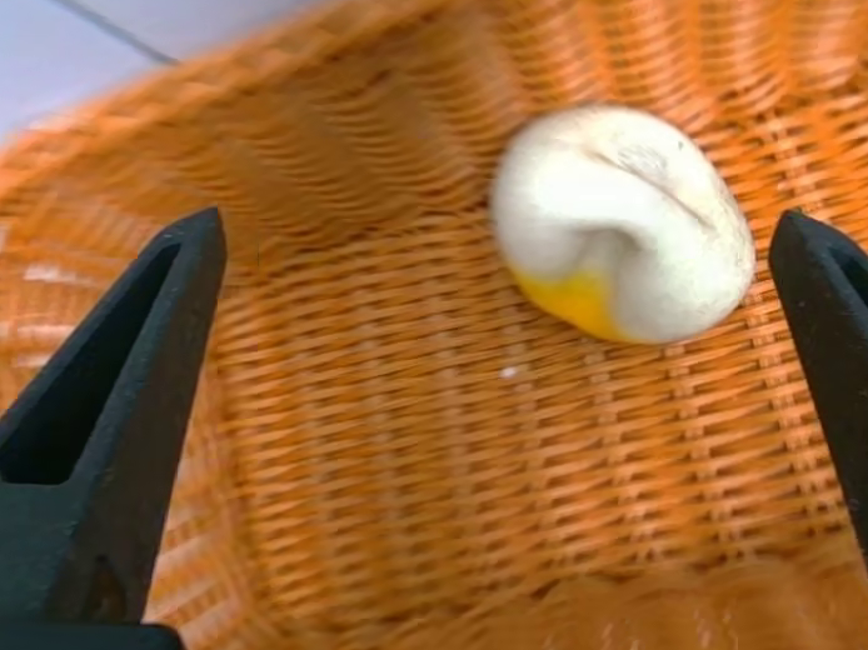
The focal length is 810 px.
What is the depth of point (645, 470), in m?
0.236
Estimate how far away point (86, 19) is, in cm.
18.3
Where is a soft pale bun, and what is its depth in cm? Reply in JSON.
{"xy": [622, 221], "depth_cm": 19.1}
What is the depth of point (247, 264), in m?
0.283
